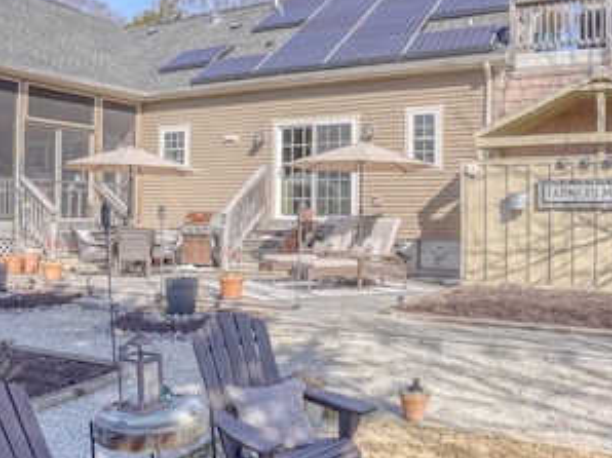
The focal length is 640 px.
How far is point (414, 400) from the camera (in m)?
4.27
